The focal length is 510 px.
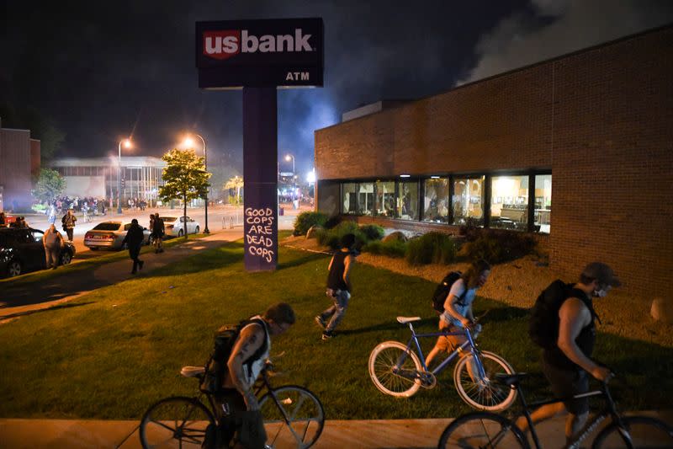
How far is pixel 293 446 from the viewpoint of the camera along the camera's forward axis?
15.4ft

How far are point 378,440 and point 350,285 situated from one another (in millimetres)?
3174

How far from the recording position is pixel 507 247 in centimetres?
1397

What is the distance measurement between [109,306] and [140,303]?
630mm

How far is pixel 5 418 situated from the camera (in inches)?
218

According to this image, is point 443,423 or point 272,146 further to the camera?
point 272,146

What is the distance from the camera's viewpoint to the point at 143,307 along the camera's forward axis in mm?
10766

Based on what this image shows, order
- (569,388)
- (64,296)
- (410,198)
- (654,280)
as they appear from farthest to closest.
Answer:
(410,198) → (64,296) → (654,280) → (569,388)

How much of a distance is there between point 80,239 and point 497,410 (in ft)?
90.2

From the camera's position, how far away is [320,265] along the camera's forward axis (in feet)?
51.0

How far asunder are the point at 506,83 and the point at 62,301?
13566 millimetres

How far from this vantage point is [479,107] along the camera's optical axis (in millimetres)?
16812

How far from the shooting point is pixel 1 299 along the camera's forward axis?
12.2m

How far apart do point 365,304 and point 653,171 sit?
6.66m

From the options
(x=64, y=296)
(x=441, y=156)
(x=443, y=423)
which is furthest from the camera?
(x=441, y=156)

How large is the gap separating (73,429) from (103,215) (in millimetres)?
52682

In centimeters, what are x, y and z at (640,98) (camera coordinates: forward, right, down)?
(1104, 661, -273)

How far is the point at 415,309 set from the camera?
32.6 feet

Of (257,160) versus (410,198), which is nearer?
(257,160)

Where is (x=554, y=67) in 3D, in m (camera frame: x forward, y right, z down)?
(13.46, 5.79, -4.15)

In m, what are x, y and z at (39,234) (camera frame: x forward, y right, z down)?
(19.42, -11.38, 0.39)

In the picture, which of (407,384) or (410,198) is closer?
(407,384)

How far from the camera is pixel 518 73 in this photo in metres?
14.9
